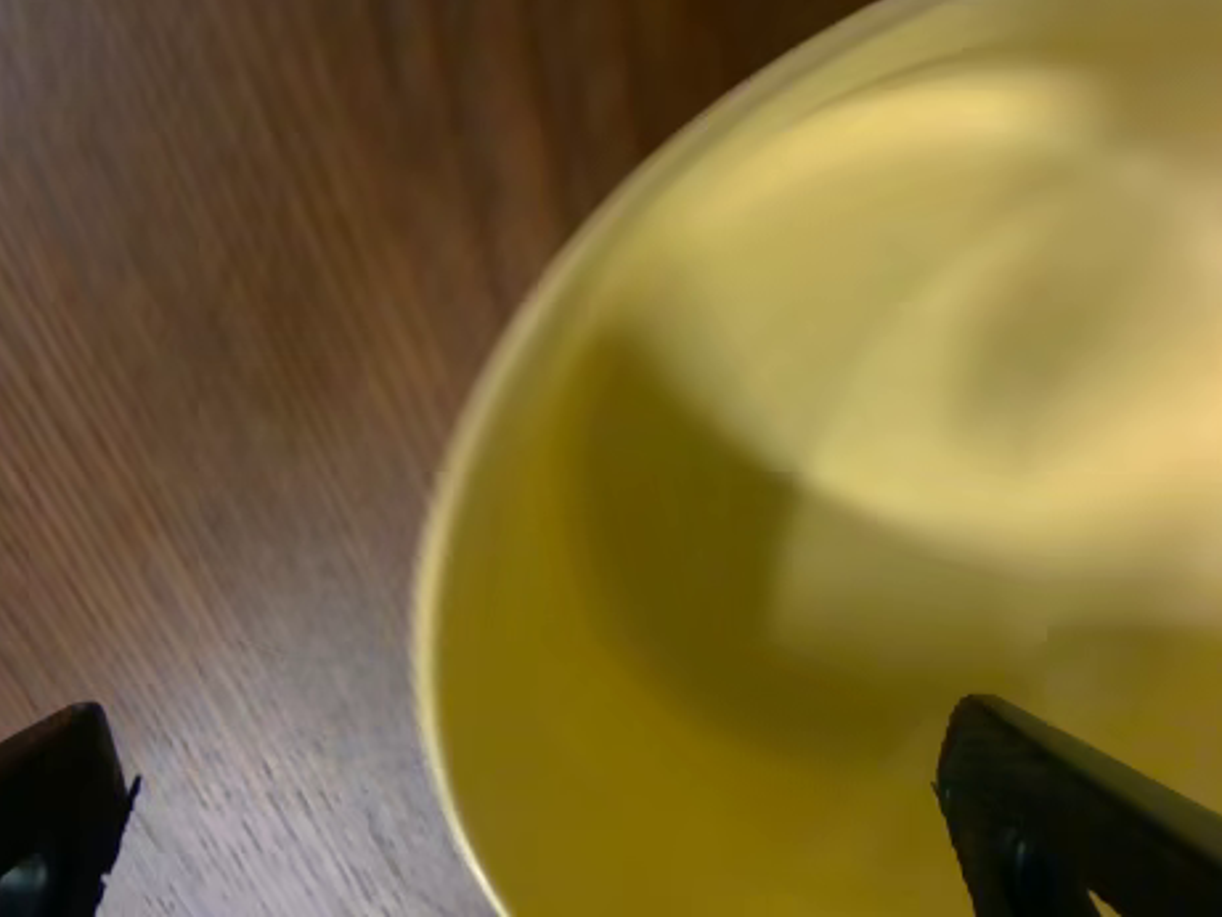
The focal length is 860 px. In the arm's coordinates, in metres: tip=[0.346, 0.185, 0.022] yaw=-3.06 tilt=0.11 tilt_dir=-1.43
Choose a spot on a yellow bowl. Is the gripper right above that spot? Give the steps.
Yellow bowl: at (682, 756)
Going straight down, the gripper lands at: (531, 746)
Gap right in the image: about 0.021 m
Gap up in the image: about -0.020 m
Image right, in the arm's axes = (cos(yaw), sin(yaw)) = (cos(-3.06), sin(-3.06)) = (-0.997, -0.082)
Image up, in the arm's axes = (-sin(yaw), cos(yaw)) = (0.082, -0.997)
Move = gap right * image right + gap up * image up = 0.021 * (-0.997, -0.082) + (-0.020) * (0.082, -0.997) = (-0.023, 0.018) m
Target = tip + move = (0.346, 0.185) + (-0.023, 0.018) = (0.323, 0.203) m
Distance to move = sqrt((-0.023)^2 + 0.018^2) = 0.029 m
Lined up (within 0.02 m)? 0.029 >= 0.02, so no
